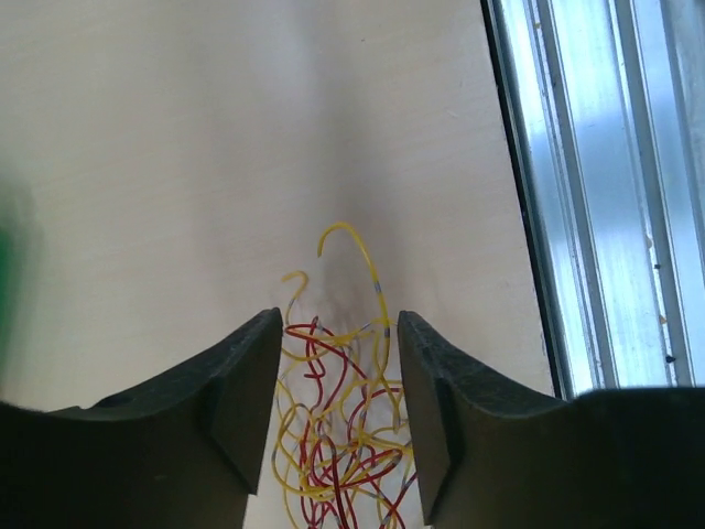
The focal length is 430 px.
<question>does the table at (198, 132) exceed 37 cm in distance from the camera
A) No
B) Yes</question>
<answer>A</answer>
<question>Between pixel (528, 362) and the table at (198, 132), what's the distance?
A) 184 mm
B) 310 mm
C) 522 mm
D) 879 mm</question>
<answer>A</answer>
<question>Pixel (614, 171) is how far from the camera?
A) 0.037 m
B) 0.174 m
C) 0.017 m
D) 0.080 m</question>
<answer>B</answer>
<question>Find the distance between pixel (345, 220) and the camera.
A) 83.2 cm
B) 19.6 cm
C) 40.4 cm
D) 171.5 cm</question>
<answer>B</answer>
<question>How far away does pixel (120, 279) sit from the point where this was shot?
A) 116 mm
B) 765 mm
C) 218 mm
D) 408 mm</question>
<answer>C</answer>
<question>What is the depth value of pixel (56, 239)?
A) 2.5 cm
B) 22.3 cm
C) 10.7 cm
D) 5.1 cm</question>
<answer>B</answer>
